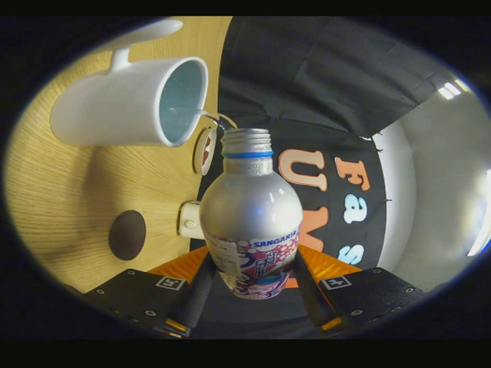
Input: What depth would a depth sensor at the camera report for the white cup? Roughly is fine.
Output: 7 cm
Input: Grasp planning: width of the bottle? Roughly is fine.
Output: 6 cm
